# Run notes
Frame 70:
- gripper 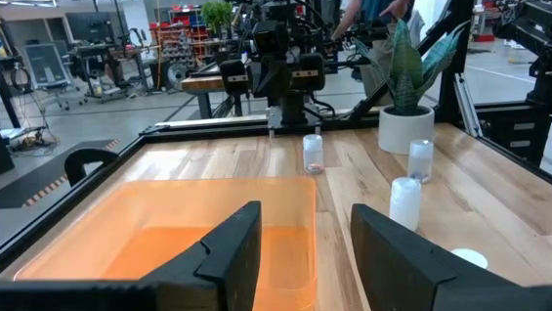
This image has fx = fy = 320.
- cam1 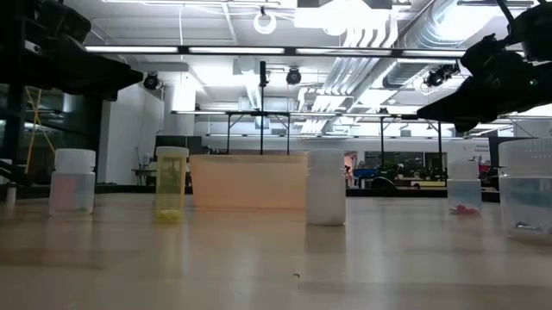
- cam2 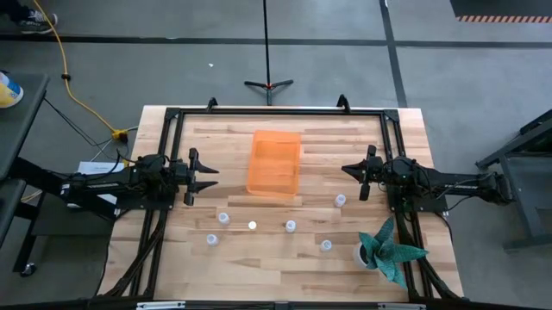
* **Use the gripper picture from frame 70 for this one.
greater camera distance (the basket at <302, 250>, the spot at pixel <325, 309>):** the basket at <302, 250>
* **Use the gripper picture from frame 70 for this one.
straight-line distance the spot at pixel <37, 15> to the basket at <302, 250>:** 5253mm
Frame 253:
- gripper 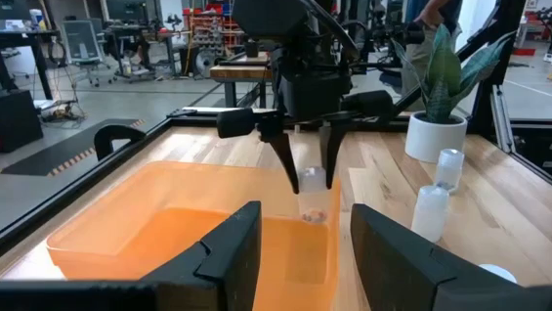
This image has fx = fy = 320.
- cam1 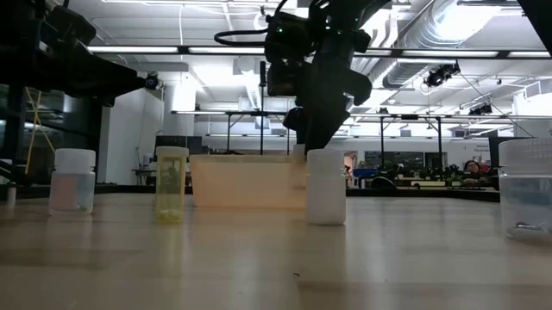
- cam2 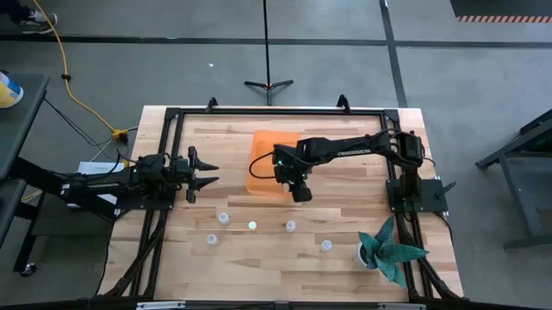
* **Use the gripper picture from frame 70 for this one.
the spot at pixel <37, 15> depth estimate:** 4145mm
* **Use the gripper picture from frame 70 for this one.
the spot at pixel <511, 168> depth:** 500mm
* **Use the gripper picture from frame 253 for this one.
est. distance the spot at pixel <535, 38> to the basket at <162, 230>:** 5428mm
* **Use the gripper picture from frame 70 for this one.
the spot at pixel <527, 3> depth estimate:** 711mm
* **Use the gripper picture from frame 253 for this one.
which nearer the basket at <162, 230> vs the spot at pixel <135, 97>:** the basket at <162, 230>
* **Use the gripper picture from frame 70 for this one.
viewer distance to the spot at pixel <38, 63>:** 4111mm
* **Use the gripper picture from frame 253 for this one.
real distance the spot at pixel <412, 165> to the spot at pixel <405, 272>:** 545mm
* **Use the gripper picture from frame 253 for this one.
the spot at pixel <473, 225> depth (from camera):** 394mm
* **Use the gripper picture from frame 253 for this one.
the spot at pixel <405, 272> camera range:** 69mm
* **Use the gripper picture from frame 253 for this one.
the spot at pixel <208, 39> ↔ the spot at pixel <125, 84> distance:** 1453mm
